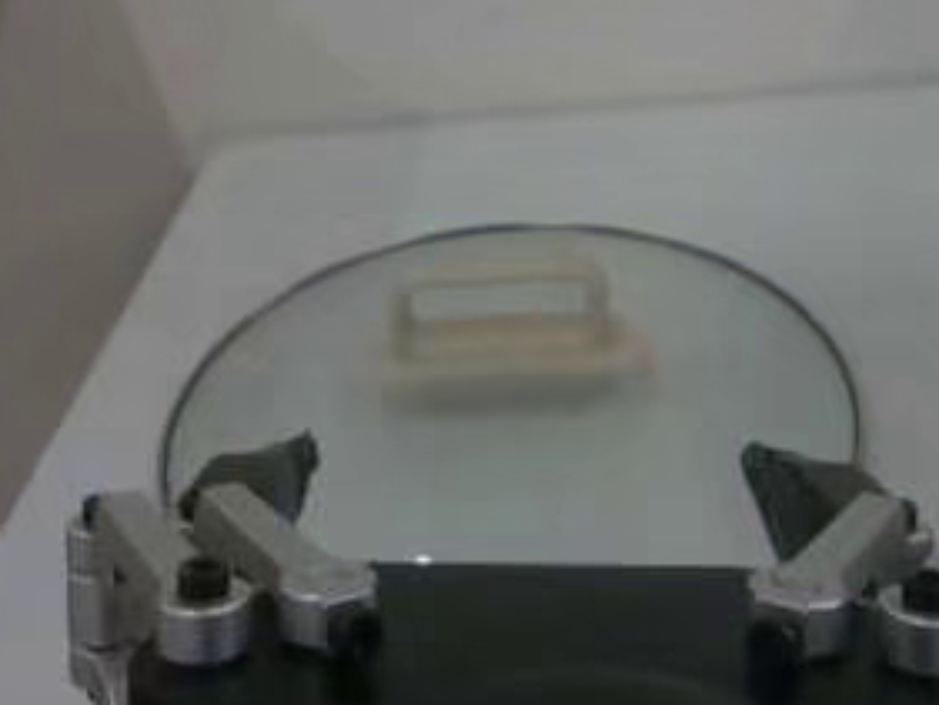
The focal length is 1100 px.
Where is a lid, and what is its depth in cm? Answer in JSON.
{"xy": [529, 375], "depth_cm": 47.2}
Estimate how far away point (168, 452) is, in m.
0.447
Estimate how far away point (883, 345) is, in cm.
47.1
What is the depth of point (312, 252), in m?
0.586
